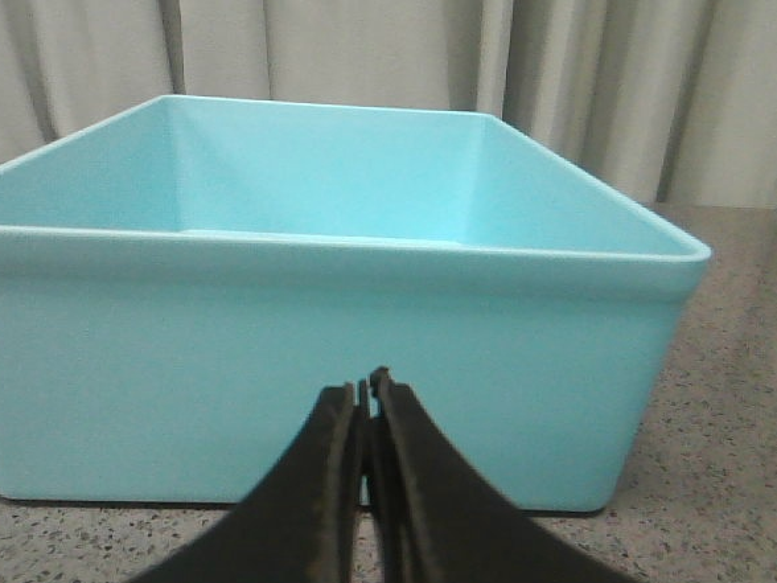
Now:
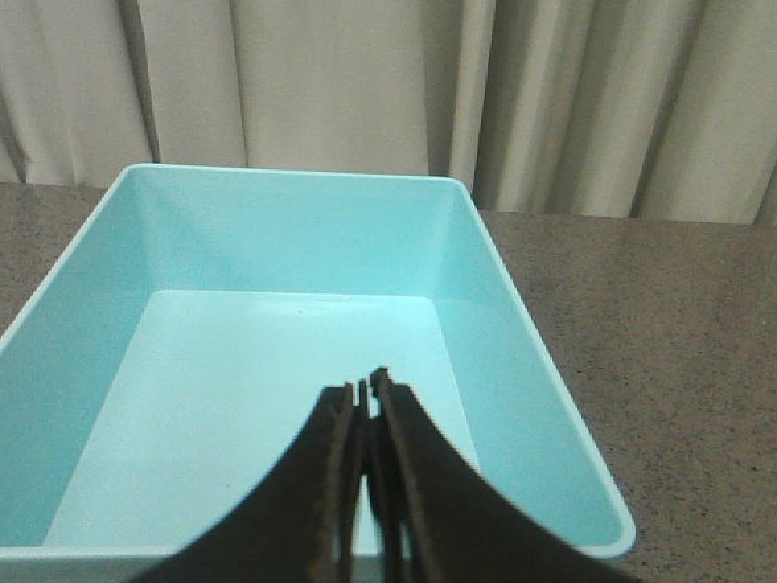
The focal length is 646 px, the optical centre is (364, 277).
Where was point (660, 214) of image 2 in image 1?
[687, 200]
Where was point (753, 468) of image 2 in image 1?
out of view
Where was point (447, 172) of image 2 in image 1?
hidden
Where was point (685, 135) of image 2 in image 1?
[706, 120]
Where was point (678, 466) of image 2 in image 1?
[736, 356]
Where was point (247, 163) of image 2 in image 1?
hidden
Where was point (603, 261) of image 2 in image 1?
hidden
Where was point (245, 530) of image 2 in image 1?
on the gripper
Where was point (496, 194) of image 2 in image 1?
hidden
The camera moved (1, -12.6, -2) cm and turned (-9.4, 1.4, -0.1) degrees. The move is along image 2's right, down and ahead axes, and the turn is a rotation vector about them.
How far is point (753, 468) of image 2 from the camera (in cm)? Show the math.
Match in image 1: out of view, so can't triangulate
Estimated depth ≈ 38.3 cm
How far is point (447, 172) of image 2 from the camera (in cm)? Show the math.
Match in image 1: hidden, so can't triangulate
Estimated depth ≈ 67.9 cm
